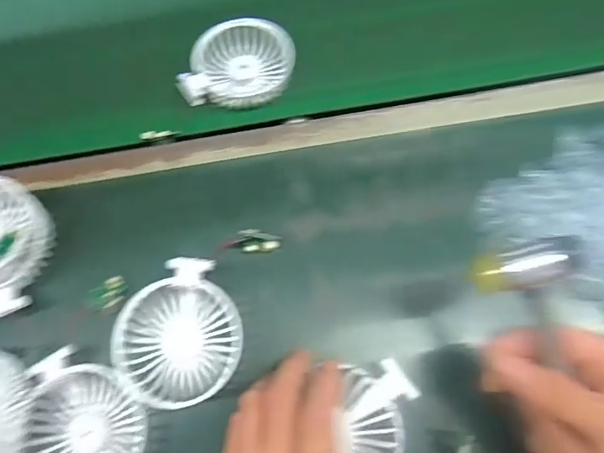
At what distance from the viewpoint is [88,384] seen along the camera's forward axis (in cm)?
35.1

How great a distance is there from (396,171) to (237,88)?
166 millimetres

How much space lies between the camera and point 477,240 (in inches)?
15.79

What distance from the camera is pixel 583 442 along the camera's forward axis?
0.279m

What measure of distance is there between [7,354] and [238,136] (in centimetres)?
26.3

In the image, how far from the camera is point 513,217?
1.334ft

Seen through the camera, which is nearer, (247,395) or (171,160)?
(247,395)

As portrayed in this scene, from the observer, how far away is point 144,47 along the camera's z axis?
70.3 cm

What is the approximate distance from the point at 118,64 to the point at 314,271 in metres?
0.495

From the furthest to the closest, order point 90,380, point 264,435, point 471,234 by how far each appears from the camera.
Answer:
1. point 471,234
2. point 90,380
3. point 264,435

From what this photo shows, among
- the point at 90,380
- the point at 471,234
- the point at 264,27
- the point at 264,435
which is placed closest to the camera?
the point at 264,435

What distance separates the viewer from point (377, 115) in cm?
43.6

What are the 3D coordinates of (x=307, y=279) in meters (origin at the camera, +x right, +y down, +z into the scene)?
(0.002, 0.043, 0.396)

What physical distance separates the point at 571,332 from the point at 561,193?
0.503ft

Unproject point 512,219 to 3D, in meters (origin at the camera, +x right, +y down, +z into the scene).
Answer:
(0.169, -0.007, 0.406)

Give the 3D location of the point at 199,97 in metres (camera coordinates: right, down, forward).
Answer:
(-0.096, -0.120, 0.419)

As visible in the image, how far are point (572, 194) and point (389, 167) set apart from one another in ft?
0.478

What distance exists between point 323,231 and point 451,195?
0.111 meters

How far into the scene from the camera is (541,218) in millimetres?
404

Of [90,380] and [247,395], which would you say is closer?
[247,395]

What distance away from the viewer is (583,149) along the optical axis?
43.0 cm

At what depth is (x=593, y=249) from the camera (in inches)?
15.60

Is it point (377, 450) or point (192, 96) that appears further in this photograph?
point (192, 96)
